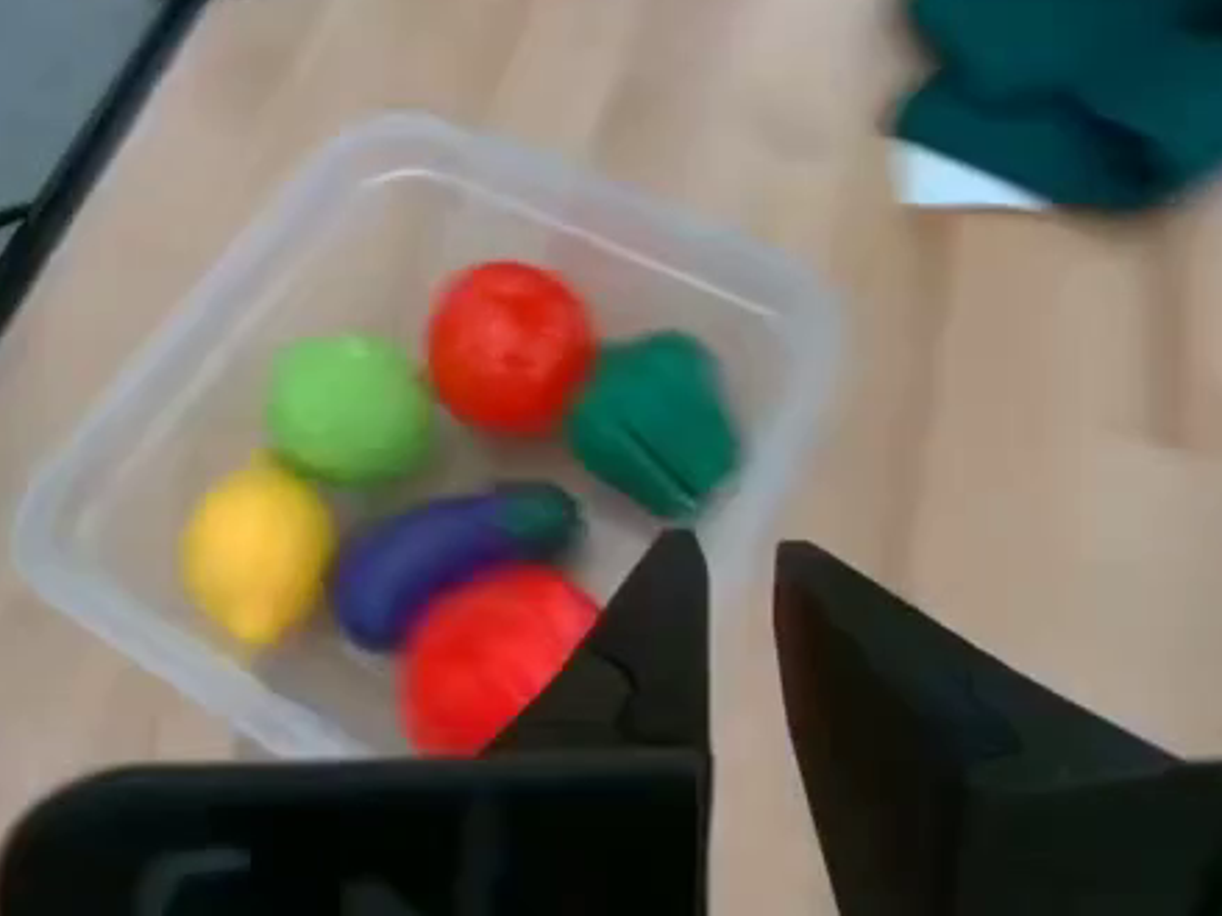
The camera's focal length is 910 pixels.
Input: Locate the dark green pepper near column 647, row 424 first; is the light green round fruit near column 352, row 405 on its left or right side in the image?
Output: left
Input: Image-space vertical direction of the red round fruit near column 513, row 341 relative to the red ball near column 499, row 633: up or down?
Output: up
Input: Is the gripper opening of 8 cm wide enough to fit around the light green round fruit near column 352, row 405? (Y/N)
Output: Y.
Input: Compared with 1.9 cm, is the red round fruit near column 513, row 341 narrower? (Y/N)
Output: N.
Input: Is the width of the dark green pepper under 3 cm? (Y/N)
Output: N.
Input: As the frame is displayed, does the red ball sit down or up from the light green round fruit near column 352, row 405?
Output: down
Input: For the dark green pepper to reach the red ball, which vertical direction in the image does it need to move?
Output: down
